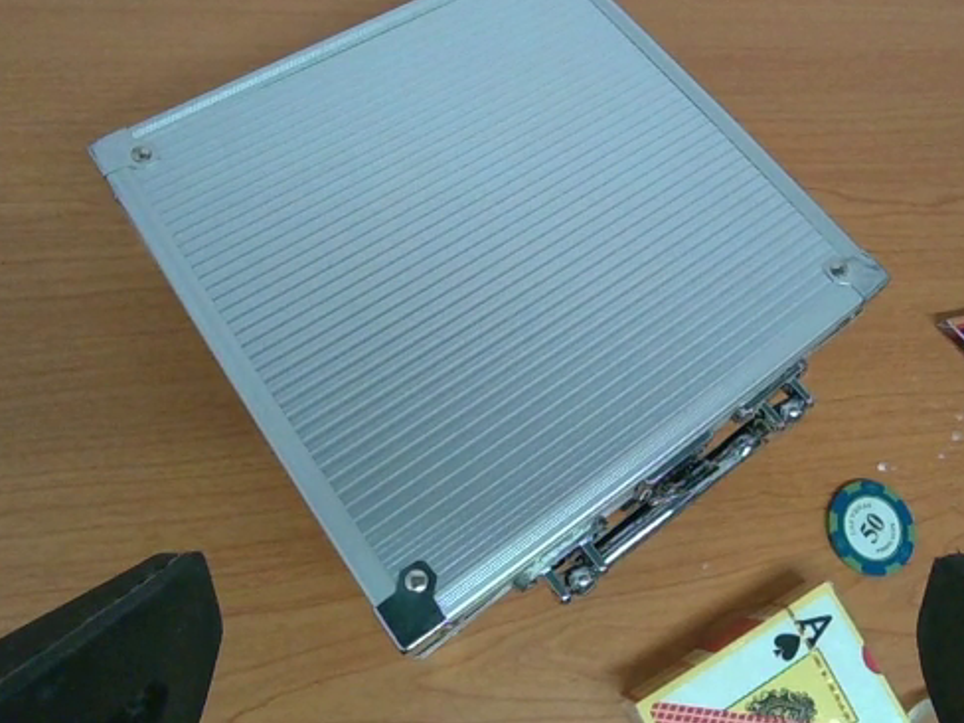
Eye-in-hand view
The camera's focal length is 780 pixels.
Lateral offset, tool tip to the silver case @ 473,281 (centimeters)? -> Relative to the jaws, the side-to-side position of the silver case @ 473,281 is 3.2 centimeters left.
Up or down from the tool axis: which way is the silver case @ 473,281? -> In gripper coordinates, pointing straight at the silver case @ 473,281 requires the gripper to move down.
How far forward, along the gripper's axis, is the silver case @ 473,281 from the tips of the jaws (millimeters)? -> The remaining forward travel before the fingers are even with the silver case @ 473,281 is 165 millimeters.
